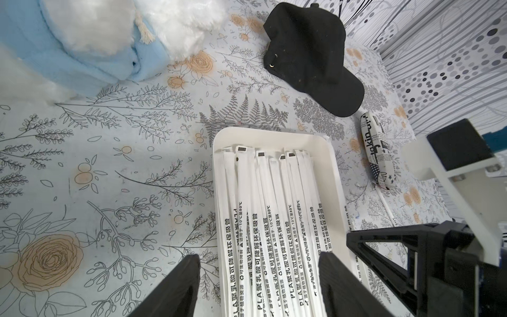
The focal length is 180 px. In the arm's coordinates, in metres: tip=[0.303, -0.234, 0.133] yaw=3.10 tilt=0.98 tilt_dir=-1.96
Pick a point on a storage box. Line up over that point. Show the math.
Storage box: at (272, 141)
Going straight down, the gripper lands at: (206, 253)
Gap right in the image ≈ 0.071 m
Gap up in the image ≈ 0.133 m
Image right, in the arm's axes = (cos(yaw), sin(yaw)) = (cos(3.10), sin(3.10)) = (-0.999, 0.042)
Image up, in the arm's axes = (-sin(yaw), cos(yaw)) = (-0.042, -0.999)
Move = gap right × image right + gap up × image up = 0.071 × (-0.999, 0.042) + 0.133 × (-0.042, -0.999) = (-0.077, -0.130) m
Goal = tip + move = (0.303, -0.234) + (-0.077, -0.130) = (0.226, -0.364) m
Length of the move = √((-0.077)² + (-0.130)²) = 0.151 m
Lined up before the move (within 0.02 m)? 0.151 ≥ 0.02, so no
